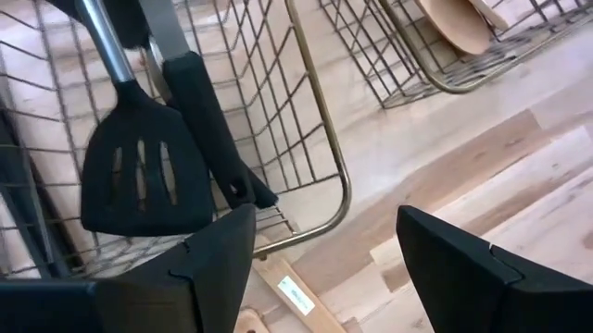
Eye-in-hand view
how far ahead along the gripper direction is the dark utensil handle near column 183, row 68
Around 103 mm to go.

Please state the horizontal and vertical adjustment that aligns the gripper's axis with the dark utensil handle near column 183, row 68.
Move the gripper 83 mm left and 51 mm up.

